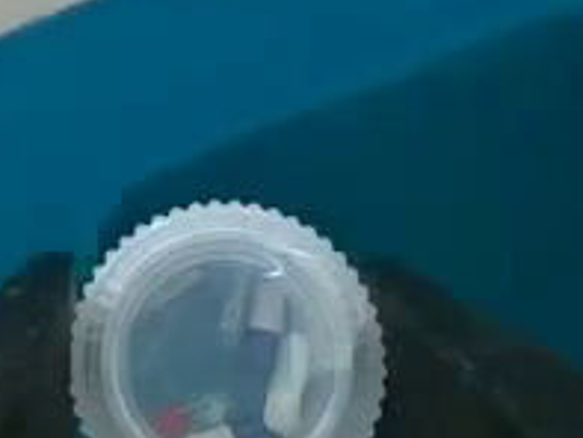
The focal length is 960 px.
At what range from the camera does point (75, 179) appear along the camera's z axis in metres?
0.157

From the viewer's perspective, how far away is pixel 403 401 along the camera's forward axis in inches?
3.66

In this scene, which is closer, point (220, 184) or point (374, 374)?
point (374, 374)

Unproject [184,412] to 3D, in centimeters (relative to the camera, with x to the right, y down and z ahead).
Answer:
(-1.1, 1.9, 9.6)

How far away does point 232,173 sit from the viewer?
0.172 m

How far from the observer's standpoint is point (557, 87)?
0.556 ft

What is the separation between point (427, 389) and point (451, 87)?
92 mm

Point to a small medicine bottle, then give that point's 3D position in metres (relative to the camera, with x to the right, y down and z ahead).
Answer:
(229, 365), at (-0.007, 0.014, 0.097)

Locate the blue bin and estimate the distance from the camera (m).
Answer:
[566, 122], 0.169 m

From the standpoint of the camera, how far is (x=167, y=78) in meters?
0.136

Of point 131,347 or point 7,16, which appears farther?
point 7,16

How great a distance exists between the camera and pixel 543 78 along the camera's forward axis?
0.170 metres

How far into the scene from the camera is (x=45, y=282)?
0.095m

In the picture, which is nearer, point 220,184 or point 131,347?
point 131,347

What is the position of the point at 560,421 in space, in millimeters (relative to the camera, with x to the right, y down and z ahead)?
(18, 14, 73)

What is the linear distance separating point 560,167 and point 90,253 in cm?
8.2

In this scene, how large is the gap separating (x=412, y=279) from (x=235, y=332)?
20mm

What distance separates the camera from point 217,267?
0.098 metres

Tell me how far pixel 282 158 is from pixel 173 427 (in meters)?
0.083
